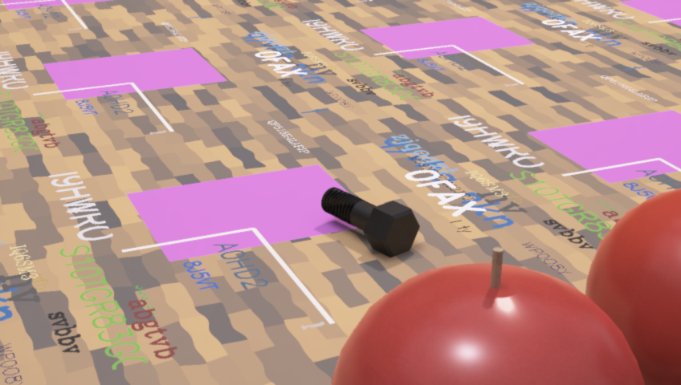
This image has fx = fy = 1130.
(1) For the surface at (606, 297) and the bolt at (377, 223), which is farther from the camera?
Solution: the bolt at (377, 223)
(2) From the viewpoint of this shot, is the surface at (615, 318) under 20 centimetres away?
Solution: no
(3) Find the depth of the surface at (326, 349).
Solution: about 39.3 centimetres
(4) I'm wondering how far the bolt at (377, 223) is from the surface at (524, 189).
Solution: about 9.9 centimetres
(5) Is the surface at (156, 357) farther from the camera than the surface at (524, 189), or is it the other way around?
Solution: the surface at (524, 189)
(6) What's the distance to the surface at (498, 274) from the camera position?
Solution: about 27.6 centimetres
(7) Estimate the distance between the camera and the surface at (401, 297).
Solution: about 28.4 centimetres
